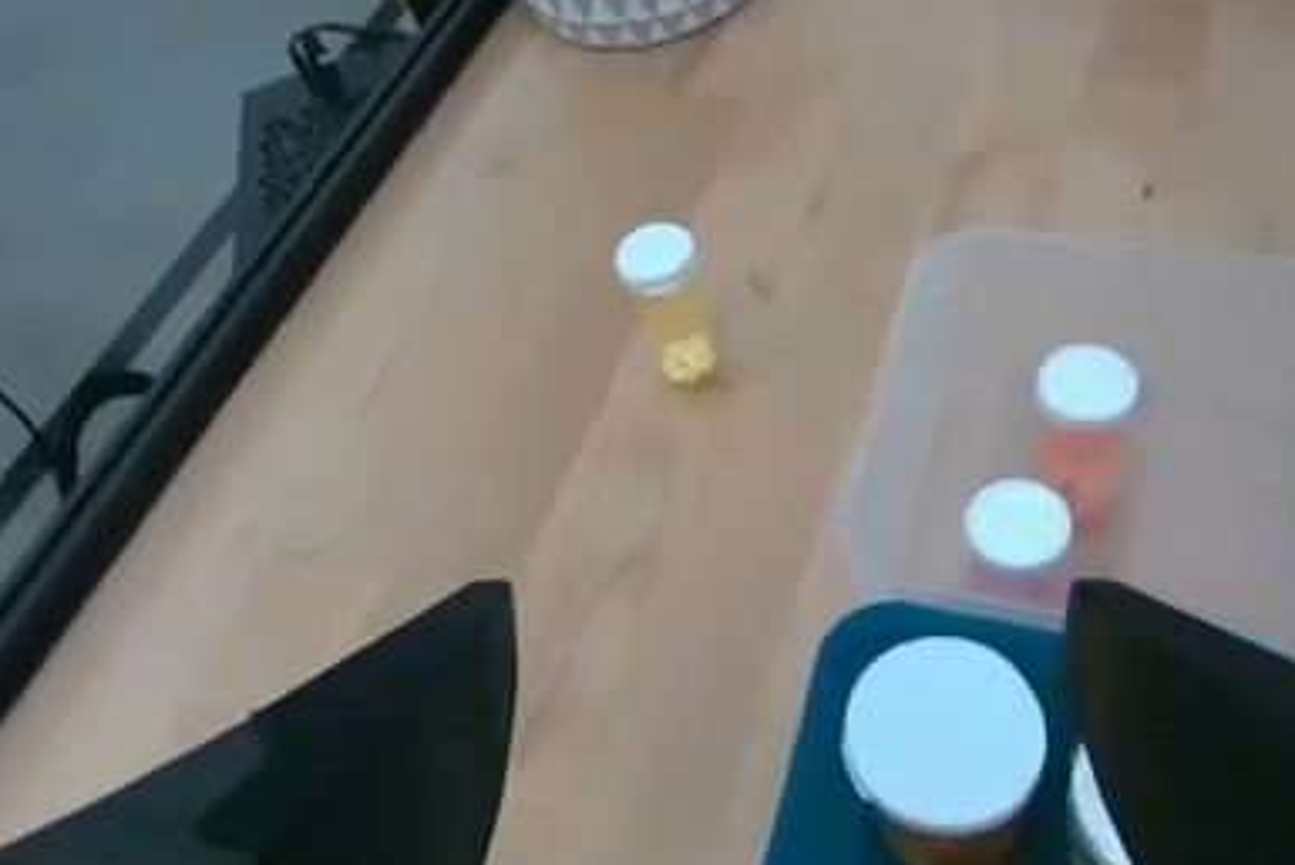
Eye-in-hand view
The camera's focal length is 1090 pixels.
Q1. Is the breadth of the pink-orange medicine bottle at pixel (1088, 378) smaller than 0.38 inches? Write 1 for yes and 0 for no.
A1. 0

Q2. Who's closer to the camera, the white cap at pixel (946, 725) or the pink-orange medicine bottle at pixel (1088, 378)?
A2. The white cap

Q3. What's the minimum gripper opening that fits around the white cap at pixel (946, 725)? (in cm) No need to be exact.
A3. About 4 centimetres

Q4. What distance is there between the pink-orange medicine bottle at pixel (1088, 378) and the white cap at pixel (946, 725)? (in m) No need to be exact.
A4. About 0.11 metres

